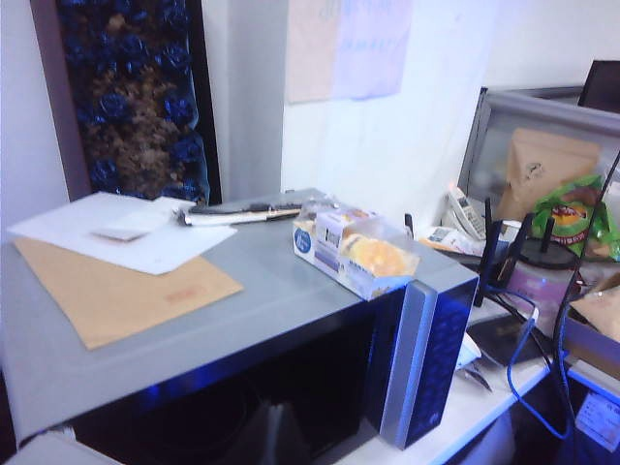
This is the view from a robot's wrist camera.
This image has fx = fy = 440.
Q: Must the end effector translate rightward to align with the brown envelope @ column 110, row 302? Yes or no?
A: no
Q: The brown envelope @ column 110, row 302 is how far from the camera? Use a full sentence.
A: The camera sees the brown envelope @ column 110, row 302 at a depth of 394 millimetres.
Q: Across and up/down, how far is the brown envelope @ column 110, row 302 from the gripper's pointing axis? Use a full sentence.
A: The sideways and vertical offset from the gripper's axis to the brown envelope @ column 110, row 302 is 178 millimetres to the left and 166 millimetres down.
